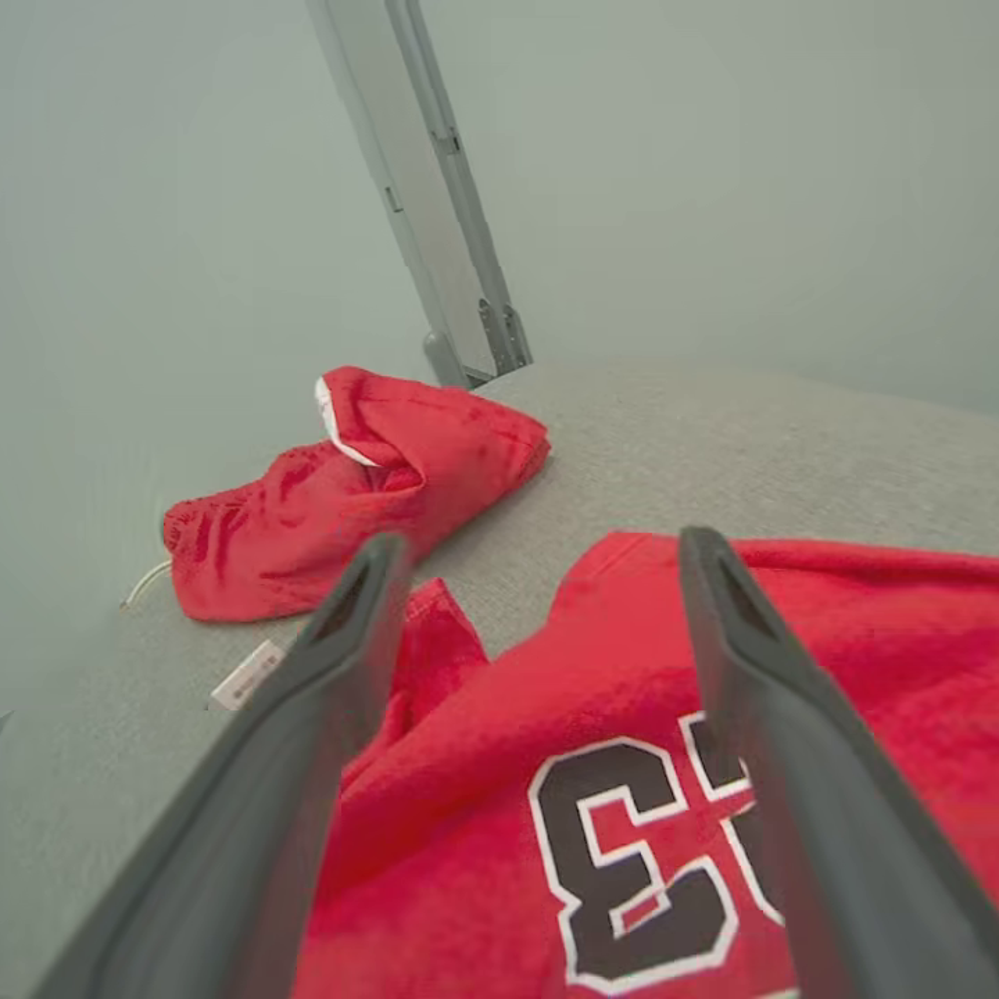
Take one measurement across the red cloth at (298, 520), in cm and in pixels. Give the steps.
Physical size: about 20.5 cm
Opposite edges: (182, 606), (470, 394)
Size in pixels = sqrt((470 - 182)^2 + (606 - 394)^2) = 358 px
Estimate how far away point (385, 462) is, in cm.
33.9
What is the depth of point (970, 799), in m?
0.179
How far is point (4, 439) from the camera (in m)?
0.793
